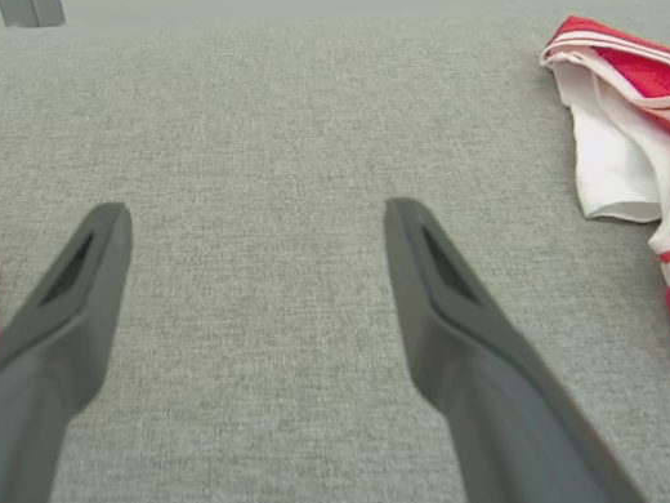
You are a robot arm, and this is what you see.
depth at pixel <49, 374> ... 75mm
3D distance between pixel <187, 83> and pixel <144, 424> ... 189mm
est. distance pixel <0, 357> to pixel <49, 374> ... 6mm
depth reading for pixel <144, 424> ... 178mm
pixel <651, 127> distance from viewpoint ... 261mm
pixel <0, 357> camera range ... 74mm
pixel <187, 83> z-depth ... 311mm
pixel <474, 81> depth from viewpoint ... 321mm
